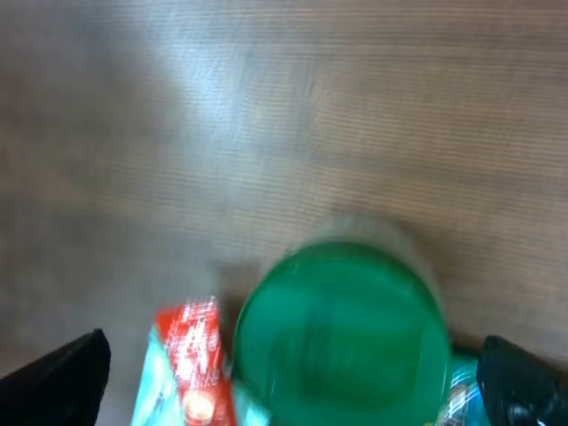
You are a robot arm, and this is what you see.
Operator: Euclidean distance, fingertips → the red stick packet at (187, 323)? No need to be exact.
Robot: Approximately 4 inches
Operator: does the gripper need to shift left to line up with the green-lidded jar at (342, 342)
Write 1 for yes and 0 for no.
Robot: 0
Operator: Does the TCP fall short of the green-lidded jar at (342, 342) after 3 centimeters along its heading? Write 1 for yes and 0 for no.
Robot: 0
